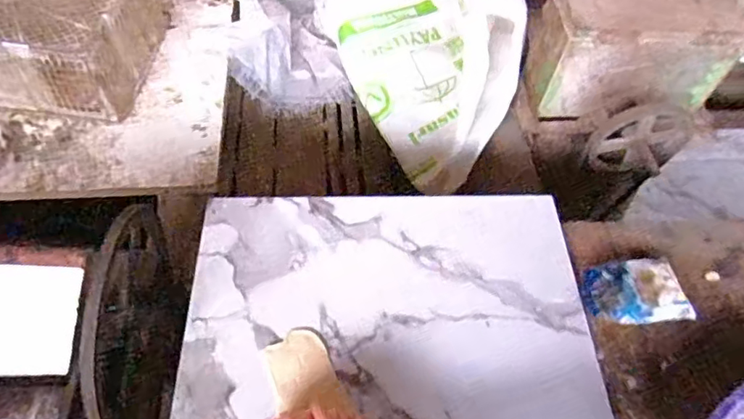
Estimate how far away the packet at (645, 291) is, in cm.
73.5
